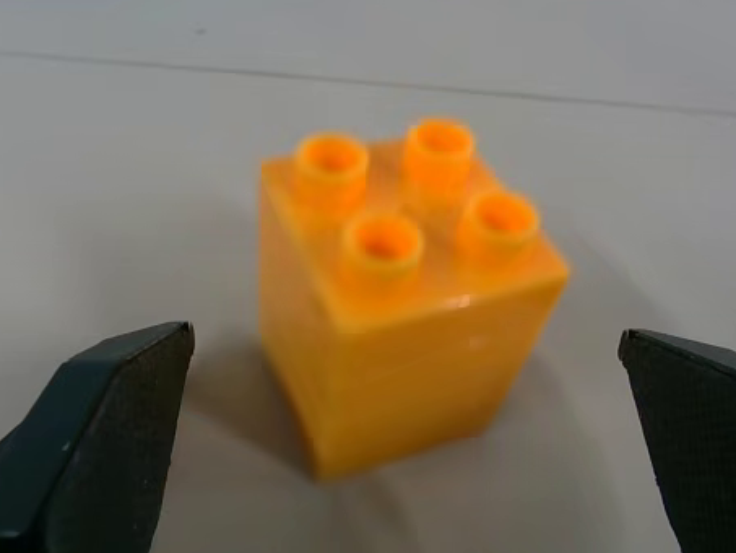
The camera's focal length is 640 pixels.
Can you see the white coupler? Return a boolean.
False
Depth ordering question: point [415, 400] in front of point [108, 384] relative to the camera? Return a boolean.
False
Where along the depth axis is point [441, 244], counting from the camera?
Point [441, 244] sits about 9.3 cm away.
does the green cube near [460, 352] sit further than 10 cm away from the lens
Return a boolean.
I can't see the green cube here.
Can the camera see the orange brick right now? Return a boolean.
True
